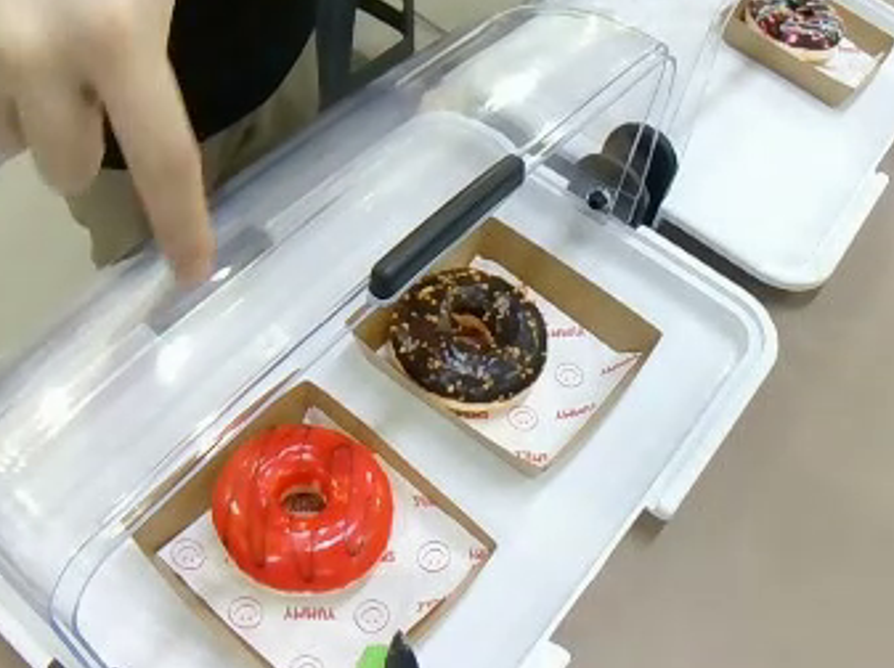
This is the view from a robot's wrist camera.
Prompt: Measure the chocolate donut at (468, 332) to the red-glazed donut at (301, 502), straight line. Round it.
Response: Estimated: 16 centimetres.

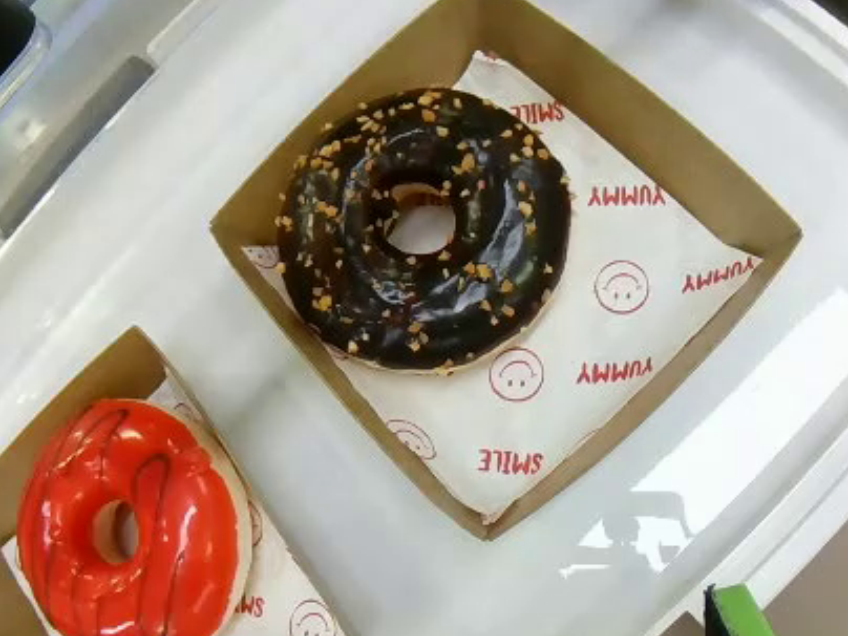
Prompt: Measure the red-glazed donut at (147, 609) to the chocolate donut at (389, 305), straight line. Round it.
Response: Estimated: 12 centimetres.

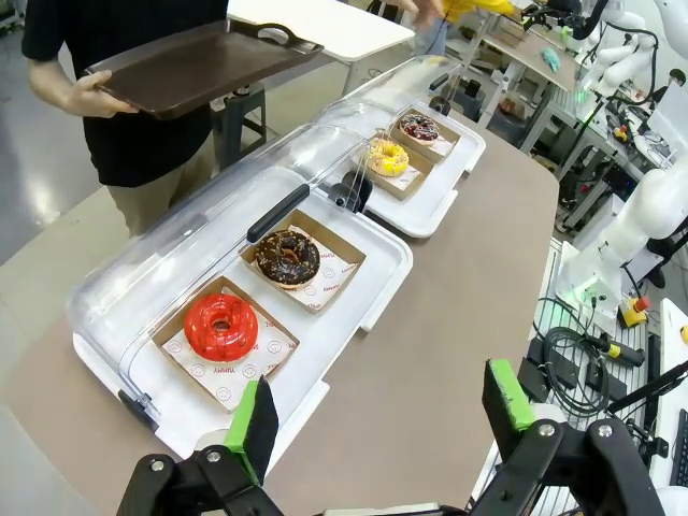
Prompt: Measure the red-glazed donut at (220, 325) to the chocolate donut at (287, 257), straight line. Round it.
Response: Estimated: 15 centimetres.

